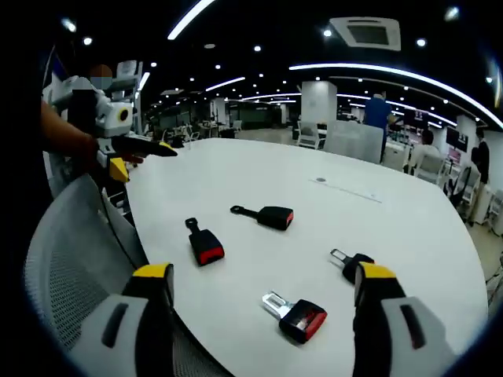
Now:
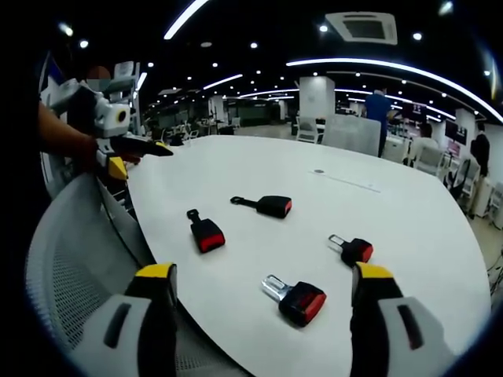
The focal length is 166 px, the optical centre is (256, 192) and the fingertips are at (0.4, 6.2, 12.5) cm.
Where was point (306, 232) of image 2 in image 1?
[307, 246]
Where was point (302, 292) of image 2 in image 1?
[303, 310]
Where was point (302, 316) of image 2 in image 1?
[302, 334]
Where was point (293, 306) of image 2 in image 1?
[293, 324]
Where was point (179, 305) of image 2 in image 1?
[177, 316]
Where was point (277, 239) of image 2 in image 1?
[278, 253]
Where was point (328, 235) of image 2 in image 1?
[330, 249]
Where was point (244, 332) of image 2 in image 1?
[243, 348]
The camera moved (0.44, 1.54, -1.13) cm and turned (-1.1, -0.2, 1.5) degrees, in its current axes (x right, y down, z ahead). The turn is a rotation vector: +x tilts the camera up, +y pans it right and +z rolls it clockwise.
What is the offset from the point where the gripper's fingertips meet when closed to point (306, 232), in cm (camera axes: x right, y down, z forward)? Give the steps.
In image 1: (307, 246)
Lens distortion: small
With the camera's turn undone = (307, 246) rotated by (1.1, 0.2, -1.5) degrees = (309, 241)
Shift in y = 241 - 232 = 9 px, too small to triangulate
Depth ≈ 30.8 cm
Right of the camera ≈ 9.7 cm
Down from the camera ≈ 7.9 cm
Offset = (right, down, depth) - fingertips = (9.7, 7.9, 30.8) - (0.4, 6.2, 12.5) = (9.3, 1.7, 18.3) cm
Would closing now pinch that exact spot? no
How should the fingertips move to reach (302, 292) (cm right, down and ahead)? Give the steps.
In image 1: (303, 310)
Lens distortion: too large to triangulate
Depth ≈ 17.0 cm
Right of the camera ≈ 5.6 cm
Down from the camera ≈ 12.2 cm
Offset = (right, down, depth) - fingertips = (5.6, 12.2, 17.0) - (0.4, 6.2, 12.5) = (5.2, 6.0, 4.5) cm
Would closing now pinch that exact spot? no
